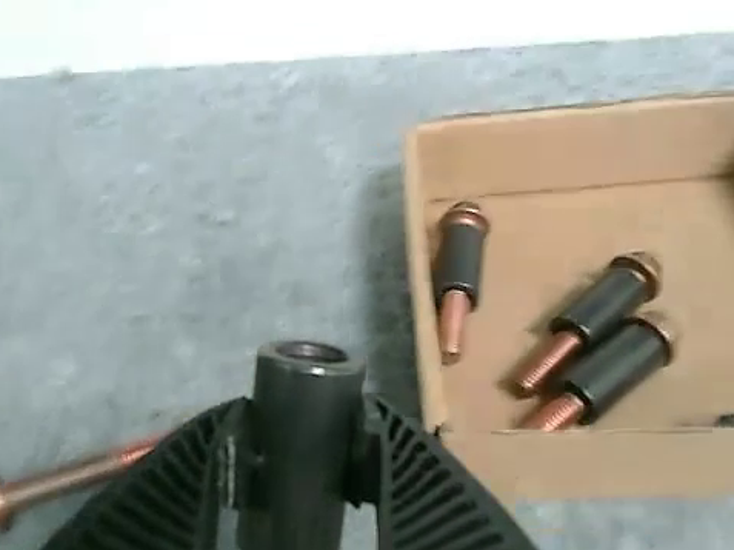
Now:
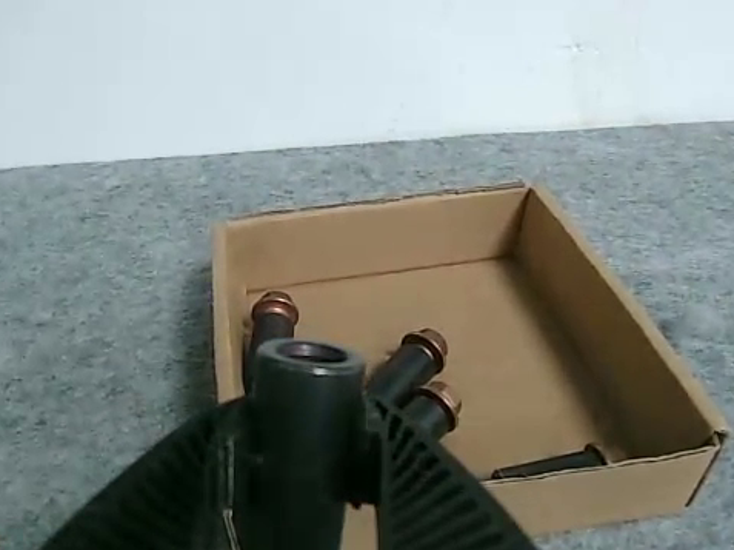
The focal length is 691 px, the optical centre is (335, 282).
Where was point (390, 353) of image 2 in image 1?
[594, 277]
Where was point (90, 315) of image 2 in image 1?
[273, 215]
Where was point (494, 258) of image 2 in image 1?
[719, 176]
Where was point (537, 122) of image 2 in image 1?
out of view
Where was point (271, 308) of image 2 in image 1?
[460, 219]
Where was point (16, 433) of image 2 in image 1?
[201, 329]
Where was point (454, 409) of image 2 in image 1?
[672, 341]
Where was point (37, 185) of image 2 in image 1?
[215, 85]
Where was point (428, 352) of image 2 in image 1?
[640, 277]
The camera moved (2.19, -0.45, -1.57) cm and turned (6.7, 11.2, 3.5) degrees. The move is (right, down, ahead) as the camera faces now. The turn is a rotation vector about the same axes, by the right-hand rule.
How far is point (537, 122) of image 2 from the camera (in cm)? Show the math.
Same point in image 1: out of view, so can't triangulate
Estimated depth: about 45.9 cm
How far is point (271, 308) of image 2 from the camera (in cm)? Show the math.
Same point in image 1: (460, 219)
Lens distortion: small
Corrected for the turn = (460, 219) rotated by (-6.7, -11.2, -3.5) degrees = (322, 297)
Parallax in x = 322 - 271 = 51 px
Pixels from centre = 322 - 335 = -13 px
Depth = (focal length * move right - pixels from centre * move ahead) / parallax = (691 * 2.19 - (-13) * (-1.57)) / 51 = (1513.29 - 20.41) / 51 = 1492.88 / 51 = 29.3 cm
